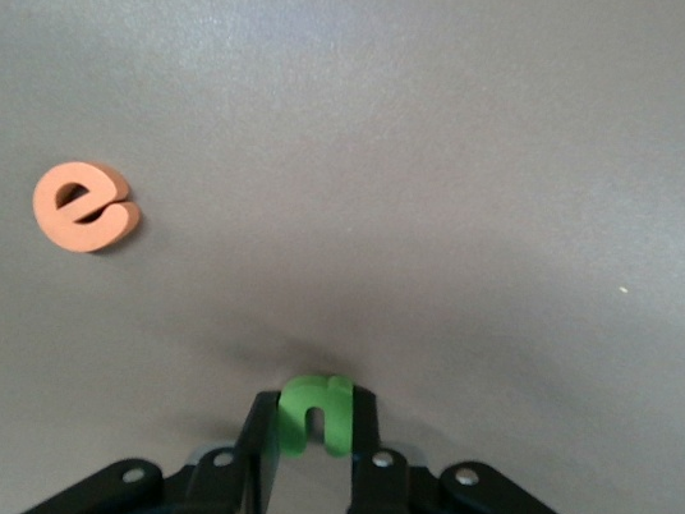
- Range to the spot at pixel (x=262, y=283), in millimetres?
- Looks like 152 millimetres.
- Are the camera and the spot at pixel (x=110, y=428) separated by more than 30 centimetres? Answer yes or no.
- No.
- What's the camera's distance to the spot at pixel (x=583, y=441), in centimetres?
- The depth is 16.2 centimetres.
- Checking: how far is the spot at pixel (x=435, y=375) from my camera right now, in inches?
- Depth: 6.2 inches.
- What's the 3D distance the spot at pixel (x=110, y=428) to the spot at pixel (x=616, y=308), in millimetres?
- Somewhere around 165 millimetres.
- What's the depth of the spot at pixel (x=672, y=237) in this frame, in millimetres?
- Close to 150 millimetres.
